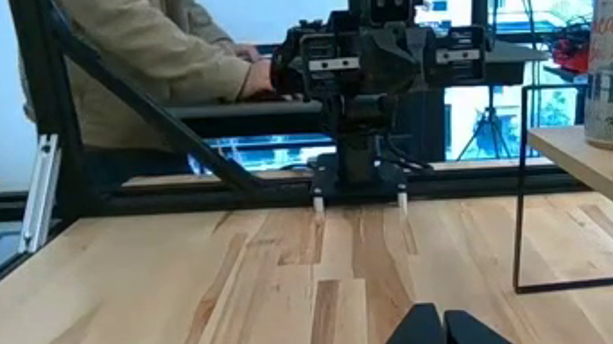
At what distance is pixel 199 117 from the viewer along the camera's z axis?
3.968ft

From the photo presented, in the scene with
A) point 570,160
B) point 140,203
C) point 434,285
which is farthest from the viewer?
point 140,203

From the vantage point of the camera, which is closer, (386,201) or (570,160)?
(570,160)

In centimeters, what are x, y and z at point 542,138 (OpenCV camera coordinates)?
(17.3, -2.5, 40.9)

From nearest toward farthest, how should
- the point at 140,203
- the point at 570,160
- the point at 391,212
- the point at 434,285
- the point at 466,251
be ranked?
1. the point at 570,160
2. the point at 434,285
3. the point at 466,251
4. the point at 391,212
5. the point at 140,203

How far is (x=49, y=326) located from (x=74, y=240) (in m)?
0.217

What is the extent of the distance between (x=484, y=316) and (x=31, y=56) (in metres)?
0.600

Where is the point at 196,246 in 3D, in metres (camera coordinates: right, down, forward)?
(-0.119, 0.084, 0.665)

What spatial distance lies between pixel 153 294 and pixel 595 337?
1.282 ft

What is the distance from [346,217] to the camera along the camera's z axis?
713 millimetres

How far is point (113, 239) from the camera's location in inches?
28.15

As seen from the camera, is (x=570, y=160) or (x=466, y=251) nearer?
(x=570, y=160)

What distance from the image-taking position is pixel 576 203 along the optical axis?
0.690m

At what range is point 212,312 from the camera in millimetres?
510

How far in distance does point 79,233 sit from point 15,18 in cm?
25.5

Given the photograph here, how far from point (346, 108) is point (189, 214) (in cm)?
24.8

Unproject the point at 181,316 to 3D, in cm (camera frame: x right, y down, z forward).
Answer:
(-10.5, 12.4, 50.9)

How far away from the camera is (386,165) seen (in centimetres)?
79.4

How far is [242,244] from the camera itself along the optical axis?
0.659 m

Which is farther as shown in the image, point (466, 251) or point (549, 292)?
point (466, 251)

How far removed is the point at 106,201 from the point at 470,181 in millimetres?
482

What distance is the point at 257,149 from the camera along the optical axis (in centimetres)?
121.5

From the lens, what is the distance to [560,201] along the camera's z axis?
70.2 cm
